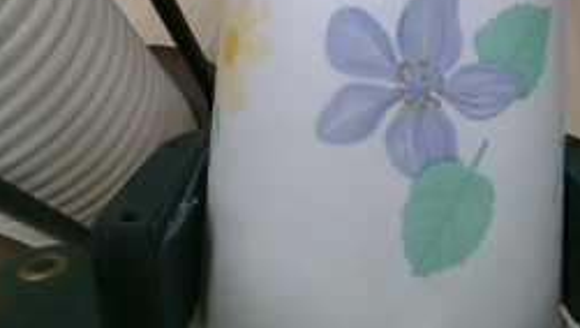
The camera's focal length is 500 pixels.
Let me check the distance from point (236, 246) to the white flower-printed paper cup at pixel (391, 139). Use a full sentence.
The distance from point (236, 246) to the white flower-printed paper cup at pixel (391, 139) is 2.4 cm.
What's the spatial distance between point (303, 317) and point (5, 93)? Use a full sentence.
Taking depth into account, point (303, 317) and point (5, 93) are 8.4 cm apart.
i need the depth for the white flower-printed paper cup at pixel (391, 139)
Use a full sentence.
Relative to the camera, the white flower-printed paper cup at pixel (391, 139) sits at a depth of 5.4 cm.
Quick check: how far is point (234, 225) from point (125, 317)? Tell me briefly.
Going straight from point (234, 225) to point (125, 317) covers 1.9 cm.
How far is point (253, 45) from me, looking through this camera? Use a full sentence.
From the look of it, point (253, 45) is 6.1 cm from the camera.
